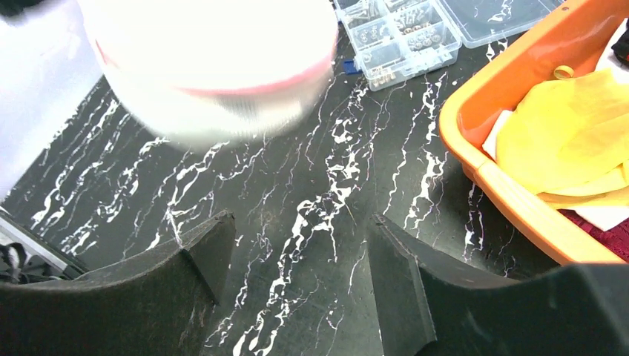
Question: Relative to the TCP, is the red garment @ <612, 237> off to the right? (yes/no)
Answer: Yes.

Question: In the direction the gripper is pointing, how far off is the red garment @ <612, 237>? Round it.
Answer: 6 cm.

